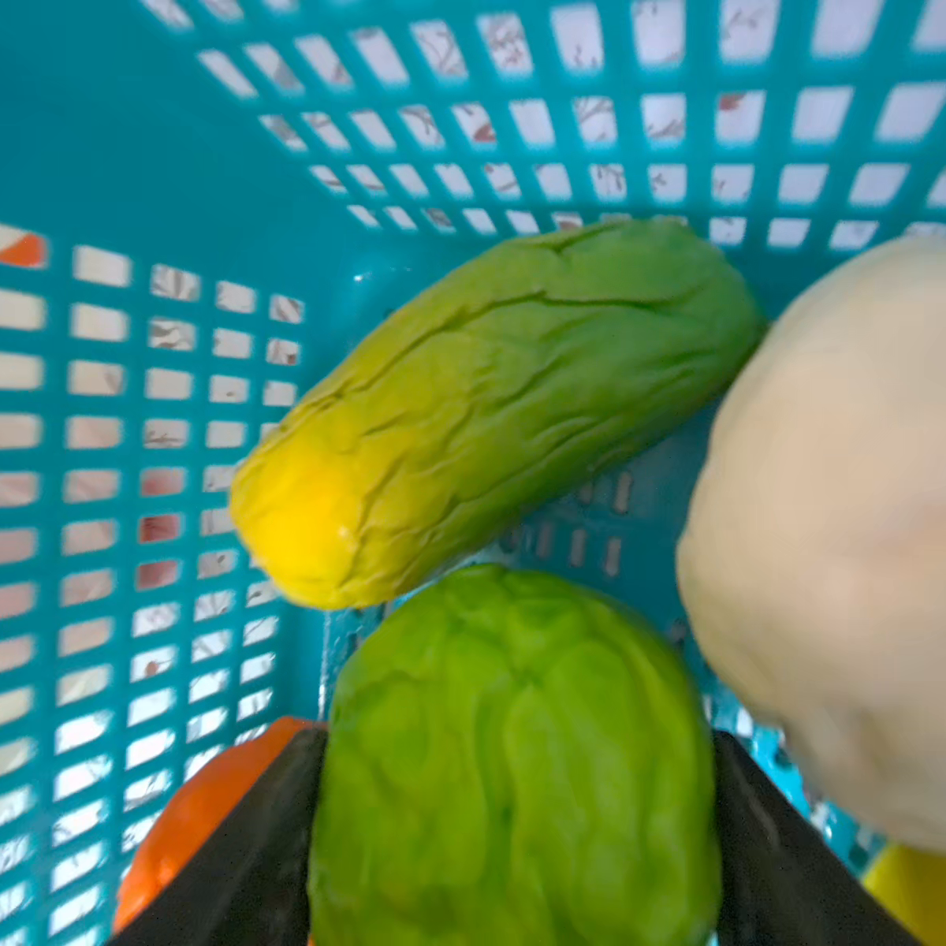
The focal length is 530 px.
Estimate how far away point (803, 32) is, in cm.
6.2
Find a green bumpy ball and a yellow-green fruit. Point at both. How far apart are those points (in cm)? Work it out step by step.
Green bumpy ball: pixel (517, 810), depth ≈ 7.0 cm
Yellow-green fruit: pixel (564, 349), depth ≈ 9.2 cm
Difference in the image plane ≈ 6.2 cm
Depth difference = 9.2 - 7.0 = 2.2 cm
Total distance = sqrt(difference in the image plane^2 + depth difference^2) = sqrt(6.2^2 + 2.2^2) = 6.6 cm
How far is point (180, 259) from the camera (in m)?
0.12
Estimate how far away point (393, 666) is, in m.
0.08
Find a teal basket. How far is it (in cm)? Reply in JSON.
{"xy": [102, 211], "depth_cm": 10.3}
